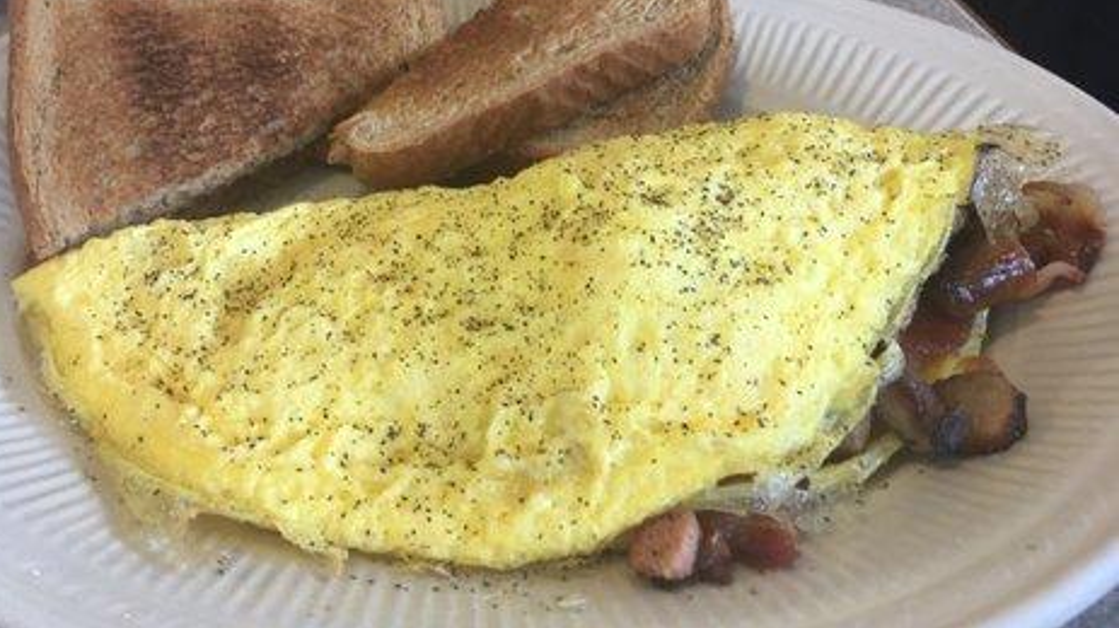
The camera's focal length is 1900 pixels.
The distance between the lens and the omelette @ (508, 339) is 408 mm.
The omelette @ (508, 339) is roughly 81 mm across.
